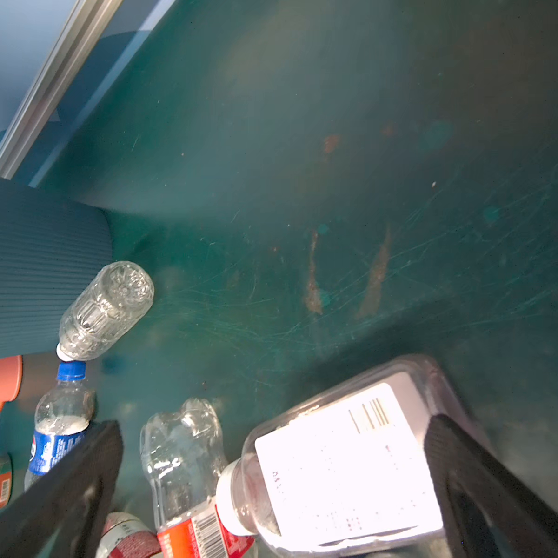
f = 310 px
Give the along-axis distance from the fingertip plane to the white-labelled bottle at [341, 464].
A: 1.9 cm
B: 1.1 cm
C: 3.4 cm
Answer: C
Do I correct left or right to get aligned with the white-labelled bottle at [341, 464]?
A: right
B: left
Answer: A
